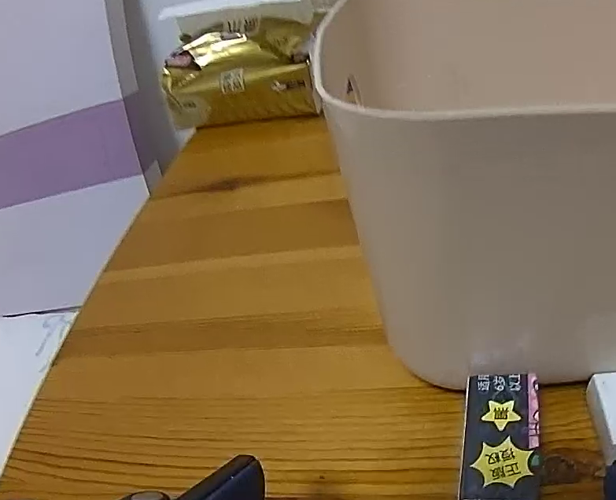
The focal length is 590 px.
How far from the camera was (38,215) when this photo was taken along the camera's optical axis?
702mm

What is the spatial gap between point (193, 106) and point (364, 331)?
0.302 metres

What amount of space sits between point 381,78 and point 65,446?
0.787ft

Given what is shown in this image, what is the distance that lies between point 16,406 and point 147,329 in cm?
48.2

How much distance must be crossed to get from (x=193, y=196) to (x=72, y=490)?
0.730 ft

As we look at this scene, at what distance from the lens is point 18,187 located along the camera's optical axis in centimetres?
68.6

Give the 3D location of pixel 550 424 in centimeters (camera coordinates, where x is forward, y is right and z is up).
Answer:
(19.0, 8.5, -6.2)

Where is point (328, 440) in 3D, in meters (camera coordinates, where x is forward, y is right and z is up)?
(0.209, 0.006, -0.070)

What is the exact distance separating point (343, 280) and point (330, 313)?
0.076ft

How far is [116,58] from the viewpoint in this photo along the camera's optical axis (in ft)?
1.972

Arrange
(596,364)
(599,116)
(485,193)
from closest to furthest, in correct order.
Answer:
(599,116) → (485,193) → (596,364)

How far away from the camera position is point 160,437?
0.754 feet

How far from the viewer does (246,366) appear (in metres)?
0.251

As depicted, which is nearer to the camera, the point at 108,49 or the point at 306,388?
the point at 306,388

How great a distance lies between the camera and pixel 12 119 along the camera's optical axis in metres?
0.647

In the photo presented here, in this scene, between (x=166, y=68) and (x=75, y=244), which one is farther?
(x=75, y=244)

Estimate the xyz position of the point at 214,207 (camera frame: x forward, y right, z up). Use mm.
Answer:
(374, -60, 27)

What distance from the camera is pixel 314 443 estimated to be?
8.28 inches

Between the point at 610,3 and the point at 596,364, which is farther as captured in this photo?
the point at 610,3

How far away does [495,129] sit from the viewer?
132 mm

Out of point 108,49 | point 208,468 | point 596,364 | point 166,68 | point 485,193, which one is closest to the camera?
point 485,193

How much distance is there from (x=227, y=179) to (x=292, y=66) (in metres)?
0.110

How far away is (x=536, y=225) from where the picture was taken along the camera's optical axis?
0.148 metres
